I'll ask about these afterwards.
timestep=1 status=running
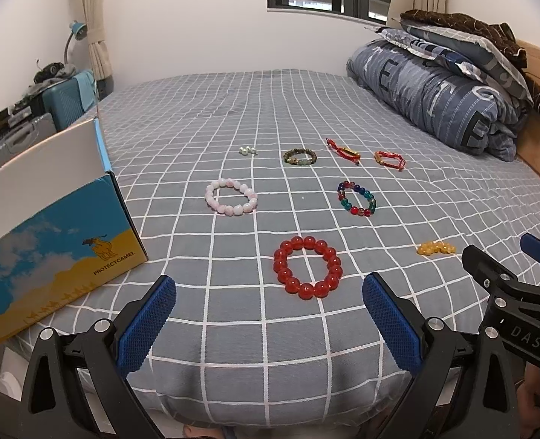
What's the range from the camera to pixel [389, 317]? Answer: About 8.0cm.
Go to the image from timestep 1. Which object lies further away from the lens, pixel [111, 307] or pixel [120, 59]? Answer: The farther one is pixel [120, 59].
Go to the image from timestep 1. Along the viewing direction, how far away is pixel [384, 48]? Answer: 76.5cm from the camera.
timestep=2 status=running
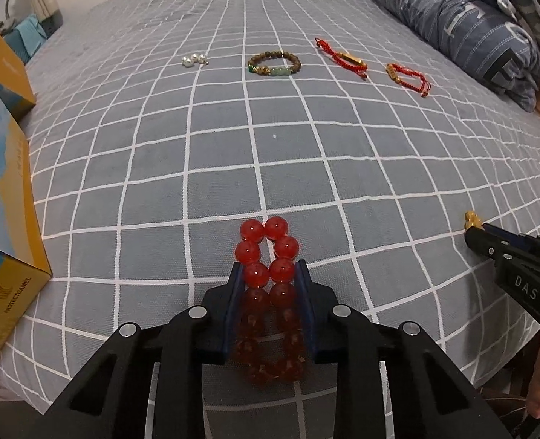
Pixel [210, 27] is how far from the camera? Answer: That's 30.6cm.
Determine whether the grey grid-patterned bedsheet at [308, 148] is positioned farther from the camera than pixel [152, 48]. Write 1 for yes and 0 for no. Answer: 0
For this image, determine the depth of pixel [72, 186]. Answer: It's roughly 14.3cm from the lens.
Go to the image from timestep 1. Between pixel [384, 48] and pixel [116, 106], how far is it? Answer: 129.9cm
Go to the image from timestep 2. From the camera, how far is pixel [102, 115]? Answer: Maybe 17.8cm.
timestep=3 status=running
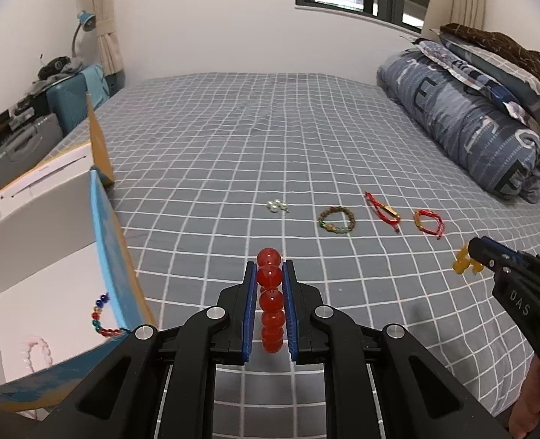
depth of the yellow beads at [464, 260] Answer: Depth: 14.9cm.
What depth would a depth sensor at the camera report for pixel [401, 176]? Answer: The camera is 48.0cm from pixel [401, 176].
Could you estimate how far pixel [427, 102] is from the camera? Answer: 62.4cm, roughly.
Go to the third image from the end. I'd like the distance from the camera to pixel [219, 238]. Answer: 25.4cm.
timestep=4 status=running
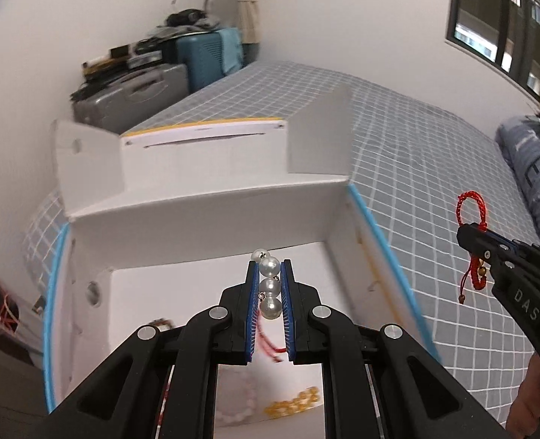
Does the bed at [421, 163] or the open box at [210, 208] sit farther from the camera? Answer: I think the bed.
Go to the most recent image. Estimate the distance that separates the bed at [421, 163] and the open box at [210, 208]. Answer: ~63.7cm
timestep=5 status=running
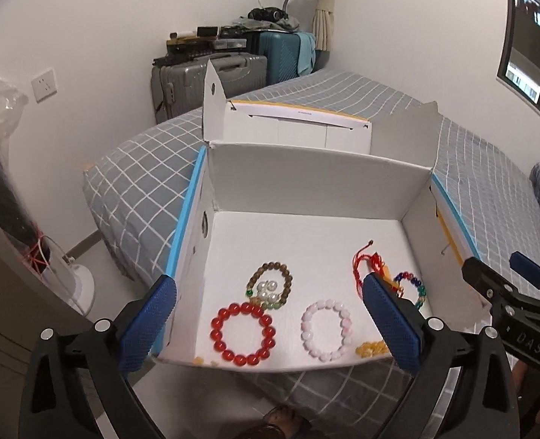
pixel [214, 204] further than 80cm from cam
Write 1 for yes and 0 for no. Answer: 0
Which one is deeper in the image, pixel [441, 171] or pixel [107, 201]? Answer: It would be pixel [441, 171].
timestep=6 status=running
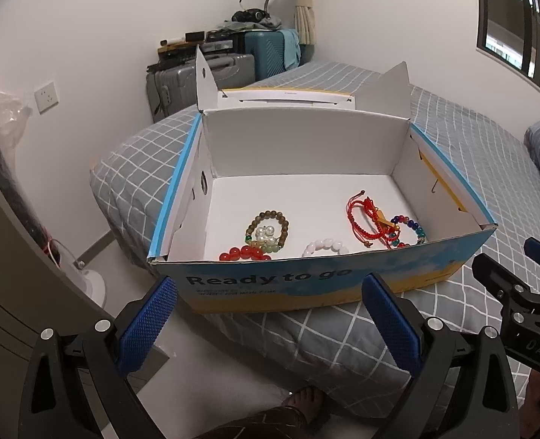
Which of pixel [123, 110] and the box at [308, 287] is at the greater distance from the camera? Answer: Pixel [123, 110] lies farther out.
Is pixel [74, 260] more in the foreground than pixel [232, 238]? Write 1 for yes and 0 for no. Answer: 0
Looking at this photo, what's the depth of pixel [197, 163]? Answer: Maybe 27.3cm.
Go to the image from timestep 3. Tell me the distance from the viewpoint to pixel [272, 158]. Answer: About 50.3cm.
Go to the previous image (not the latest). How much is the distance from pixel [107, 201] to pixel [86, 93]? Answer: approx 55.9cm
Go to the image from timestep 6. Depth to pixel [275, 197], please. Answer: It's about 34.1cm away.
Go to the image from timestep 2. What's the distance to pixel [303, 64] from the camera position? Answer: That's 22.5cm.
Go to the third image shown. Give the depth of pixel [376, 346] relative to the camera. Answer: Roughly 6.2cm.
